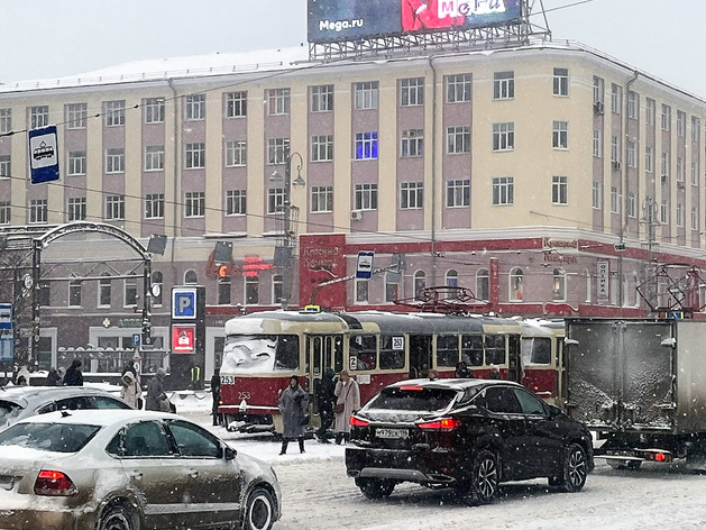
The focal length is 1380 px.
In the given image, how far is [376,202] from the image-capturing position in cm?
6775

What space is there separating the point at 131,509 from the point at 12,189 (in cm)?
6534

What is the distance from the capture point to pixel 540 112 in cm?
6500

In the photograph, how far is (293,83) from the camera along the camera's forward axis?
69.8 meters

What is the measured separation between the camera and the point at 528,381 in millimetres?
39719

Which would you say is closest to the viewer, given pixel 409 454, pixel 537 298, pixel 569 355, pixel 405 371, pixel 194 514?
pixel 194 514

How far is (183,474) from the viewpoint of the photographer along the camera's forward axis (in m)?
13.6

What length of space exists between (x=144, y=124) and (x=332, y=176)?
36.4 ft

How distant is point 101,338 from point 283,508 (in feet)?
187

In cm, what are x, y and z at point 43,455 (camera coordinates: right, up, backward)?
(-282, -173, -1252)

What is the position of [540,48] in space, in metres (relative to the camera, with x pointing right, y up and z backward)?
(8.79, 10.13, -64.62)

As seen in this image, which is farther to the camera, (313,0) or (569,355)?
(313,0)

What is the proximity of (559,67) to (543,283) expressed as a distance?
10.3 m

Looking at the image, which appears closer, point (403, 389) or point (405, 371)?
point (403, 389)

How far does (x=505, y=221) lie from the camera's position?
214 ft

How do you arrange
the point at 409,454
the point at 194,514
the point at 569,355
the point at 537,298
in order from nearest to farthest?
the point at 194,514
the point at 409,454
the point at 569,355
the point at 537,298

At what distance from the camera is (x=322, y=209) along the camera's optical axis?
226ft

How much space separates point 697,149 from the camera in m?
78.1

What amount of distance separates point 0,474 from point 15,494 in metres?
0.26

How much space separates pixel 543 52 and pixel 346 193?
11890mm

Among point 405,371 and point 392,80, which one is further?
point 392,80

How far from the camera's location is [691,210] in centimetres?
7725

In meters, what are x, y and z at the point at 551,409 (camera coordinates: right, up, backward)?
(2.80, -2.03, -19.41)
